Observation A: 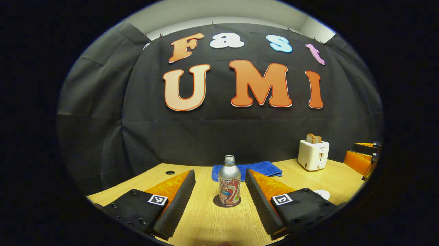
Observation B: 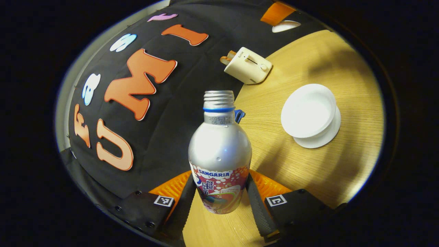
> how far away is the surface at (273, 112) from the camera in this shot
About 25 cm
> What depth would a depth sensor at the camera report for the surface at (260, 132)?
About 26 cm
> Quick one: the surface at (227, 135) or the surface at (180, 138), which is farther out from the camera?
The surface at (180, 138)
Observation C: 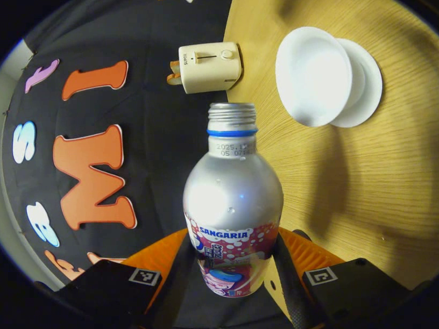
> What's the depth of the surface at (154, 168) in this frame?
About 51 cm
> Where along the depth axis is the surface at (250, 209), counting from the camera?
About 8 cm
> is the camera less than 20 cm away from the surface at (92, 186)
Nope
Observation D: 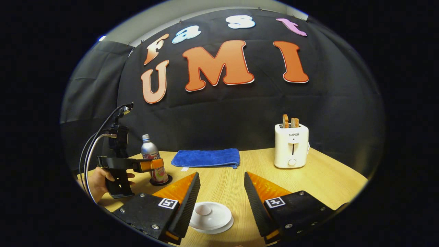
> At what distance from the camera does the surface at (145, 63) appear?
About 60 cm
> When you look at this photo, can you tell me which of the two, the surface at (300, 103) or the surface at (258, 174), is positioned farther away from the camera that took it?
The surface at (300, 103)
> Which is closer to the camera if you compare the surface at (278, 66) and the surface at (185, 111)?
The surface at (278, 66)
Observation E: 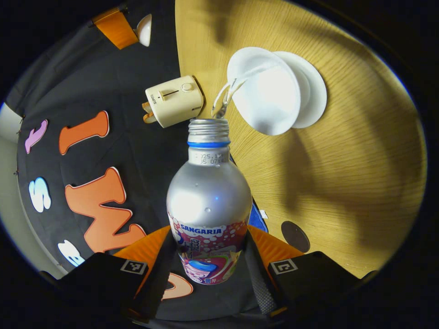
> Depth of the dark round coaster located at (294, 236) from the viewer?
About 24 cm
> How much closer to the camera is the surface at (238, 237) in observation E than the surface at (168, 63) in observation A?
51 cm
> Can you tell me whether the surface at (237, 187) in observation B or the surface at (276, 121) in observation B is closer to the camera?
The surface at (237, 187) in observation B
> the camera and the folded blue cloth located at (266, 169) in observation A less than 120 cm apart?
Yep
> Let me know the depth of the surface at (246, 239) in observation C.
About 9 cm
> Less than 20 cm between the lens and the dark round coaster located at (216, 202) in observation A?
Nope
